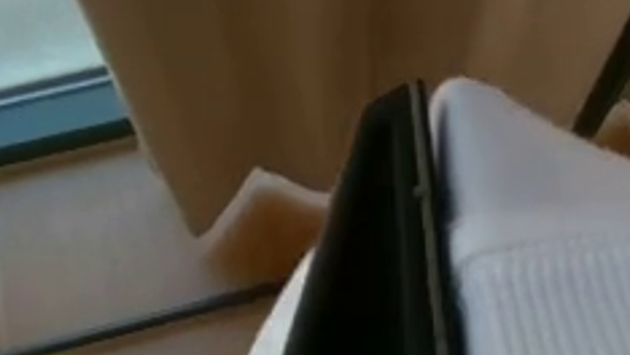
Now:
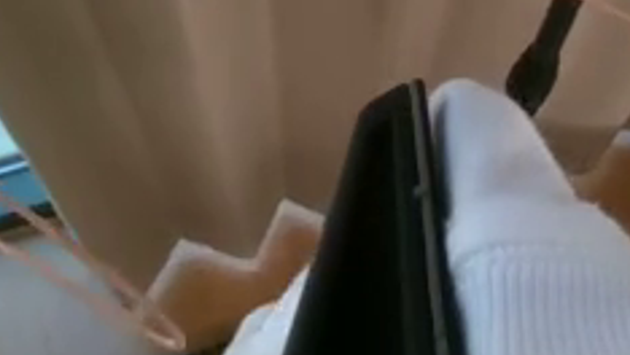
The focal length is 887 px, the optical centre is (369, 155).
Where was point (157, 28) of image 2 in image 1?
out of view
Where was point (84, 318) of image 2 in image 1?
[152, 243]
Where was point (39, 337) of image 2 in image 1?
[105, 259]
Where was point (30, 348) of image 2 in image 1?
[96, 269]
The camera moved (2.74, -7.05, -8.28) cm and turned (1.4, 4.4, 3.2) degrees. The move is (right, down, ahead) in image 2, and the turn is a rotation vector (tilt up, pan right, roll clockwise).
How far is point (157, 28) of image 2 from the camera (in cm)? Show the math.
Same point in image 1: out of view, so can't triangulate
Estimated depth ≈ 84.8 cm
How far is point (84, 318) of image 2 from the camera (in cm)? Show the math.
Same point in image 1: (152, 243)
Lens distortion: small
Without the rotation = (152, 243) rotated by (-1.4, -4.4, -3.2) degrees = (84, 281)
Disparity in y = 281 - 318 = -37 px
Pixels from centre = 281 - 155 = 126 px
Depth = (focal length · move down - pixels from centre · move ahead) / disparity = (887 · (-7.05) - 126 · (-8.28)) / (-37) = (-6253.35 - (-1043.28)) / (-37) = -5210.07 / (-37) = 140.8 cm
